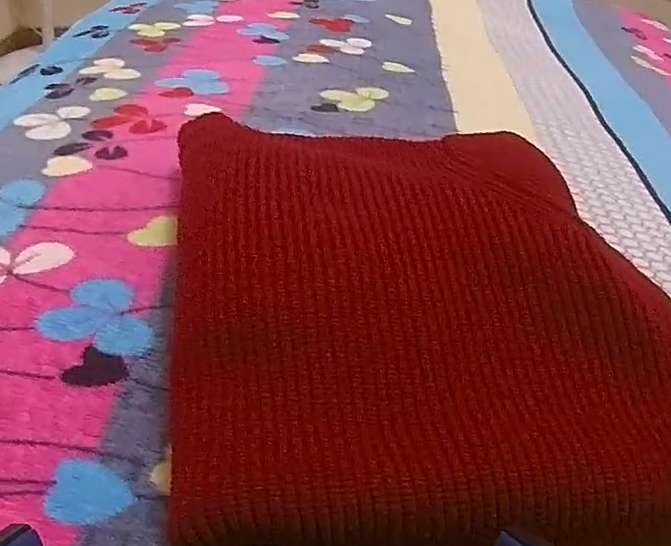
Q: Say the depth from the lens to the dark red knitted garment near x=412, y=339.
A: 0.283 m
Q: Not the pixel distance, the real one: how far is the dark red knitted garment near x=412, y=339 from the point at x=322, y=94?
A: 0.465 m
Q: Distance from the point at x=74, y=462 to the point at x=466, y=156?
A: 0.276 m
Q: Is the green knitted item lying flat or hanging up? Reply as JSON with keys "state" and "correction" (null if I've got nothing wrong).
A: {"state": "lying flat", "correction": "the knitted item is dark red, not green"}
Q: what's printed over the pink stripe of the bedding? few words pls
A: multicoloured flowers, petals and thin stems
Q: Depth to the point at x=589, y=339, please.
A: 0.285 m
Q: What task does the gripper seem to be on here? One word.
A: Folding
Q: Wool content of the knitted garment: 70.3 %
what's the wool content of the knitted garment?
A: The knitted garment's wool content is 70.3 %.
